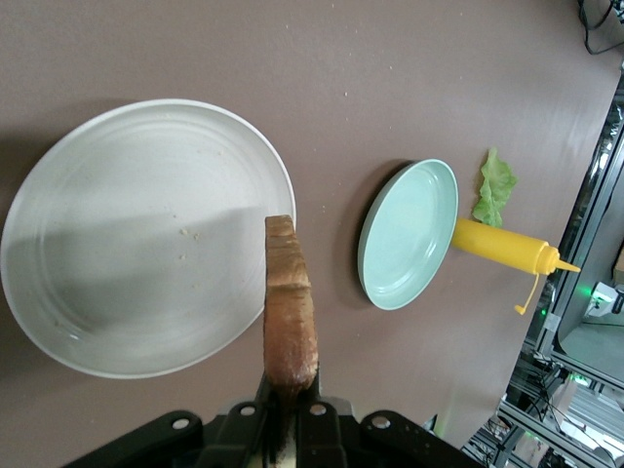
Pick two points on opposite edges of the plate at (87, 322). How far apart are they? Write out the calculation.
Real span ≈ 19.4 cm
Opposite edges: (91, 375), (197, 101)
Apparent span = √((197 - 91)² + (375 - 101)²) = 294 px
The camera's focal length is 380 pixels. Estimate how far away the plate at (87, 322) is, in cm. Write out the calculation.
Depth = focal length · real span / apparent span = 380 · 19.4 / 294 = 25.1 cm
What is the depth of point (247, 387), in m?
0.396
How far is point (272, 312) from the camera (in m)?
0.132
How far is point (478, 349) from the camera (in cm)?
95.3
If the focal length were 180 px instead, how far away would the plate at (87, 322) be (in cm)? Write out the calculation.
Depth = focal length · real span / apparent span = 180 · 19.4 / 294 = 11.9 cm
